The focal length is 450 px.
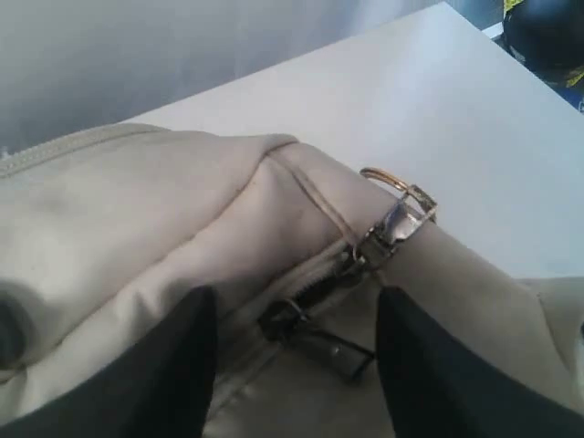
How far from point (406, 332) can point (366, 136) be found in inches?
14.66

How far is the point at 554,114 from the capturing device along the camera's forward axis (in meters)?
0.525

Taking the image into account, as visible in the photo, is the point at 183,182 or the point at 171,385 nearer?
the point at 171,385

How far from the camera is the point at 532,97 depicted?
1.768 feet

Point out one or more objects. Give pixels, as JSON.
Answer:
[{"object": "gold ring", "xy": [387, 176]}]

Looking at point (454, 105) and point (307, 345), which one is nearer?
point (307, 345)

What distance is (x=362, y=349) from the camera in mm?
133

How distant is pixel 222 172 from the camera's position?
136mm

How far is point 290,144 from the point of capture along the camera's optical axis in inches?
5.92

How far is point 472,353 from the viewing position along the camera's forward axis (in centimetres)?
8.4

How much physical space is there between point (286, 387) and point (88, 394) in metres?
0.067

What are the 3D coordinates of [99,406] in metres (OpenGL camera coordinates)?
(-0.028, -0.031, -0.067)

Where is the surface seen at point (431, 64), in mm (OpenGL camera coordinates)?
(169, 162, -544)

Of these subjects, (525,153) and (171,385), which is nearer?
(171,385)

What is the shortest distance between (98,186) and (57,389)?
5.6 centimetres

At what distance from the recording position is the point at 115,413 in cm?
6.5

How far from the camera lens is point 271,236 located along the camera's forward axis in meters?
0.135

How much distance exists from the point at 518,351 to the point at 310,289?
0.216ft
